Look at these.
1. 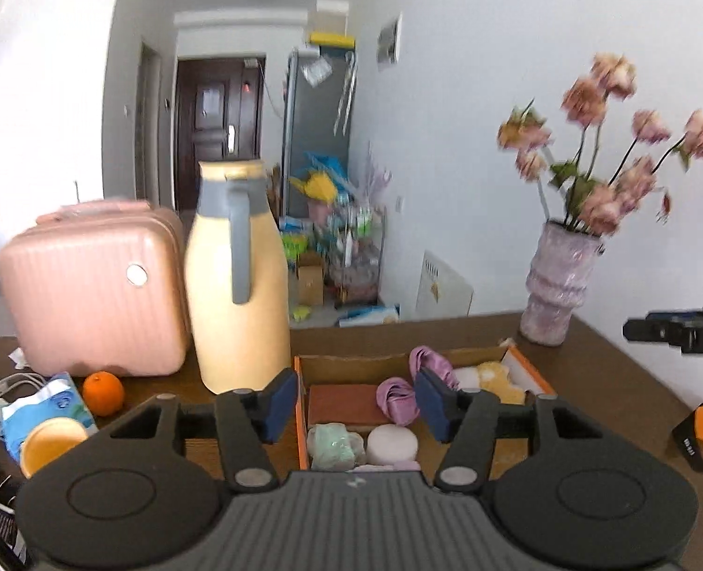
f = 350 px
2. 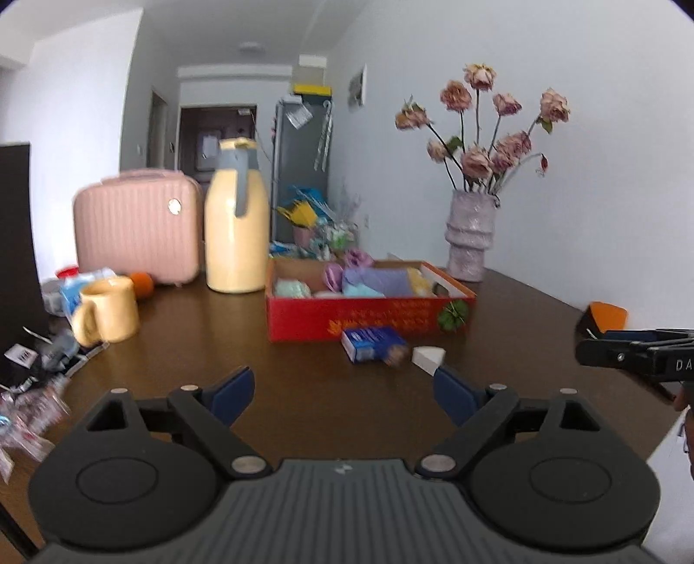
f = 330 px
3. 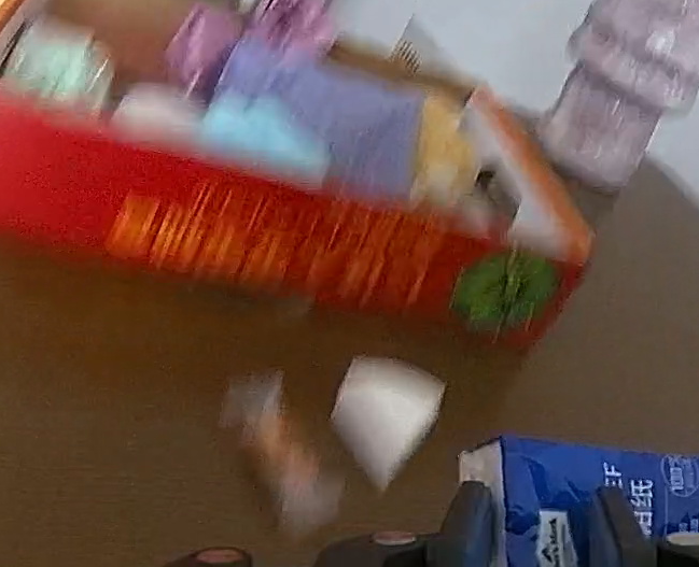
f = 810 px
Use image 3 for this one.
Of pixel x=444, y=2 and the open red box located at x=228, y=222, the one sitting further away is pixel x=444, y=2.
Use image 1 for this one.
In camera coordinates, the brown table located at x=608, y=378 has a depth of 53.0 cm.
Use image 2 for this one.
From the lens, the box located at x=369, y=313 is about 46.6 cm away.
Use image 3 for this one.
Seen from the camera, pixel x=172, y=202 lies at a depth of 35.1 cm.
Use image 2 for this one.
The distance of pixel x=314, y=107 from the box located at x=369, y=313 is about 306.2 cm.
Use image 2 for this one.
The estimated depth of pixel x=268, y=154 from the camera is 442.4 cm.
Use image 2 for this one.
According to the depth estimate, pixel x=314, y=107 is 287.6 cm from the camera.
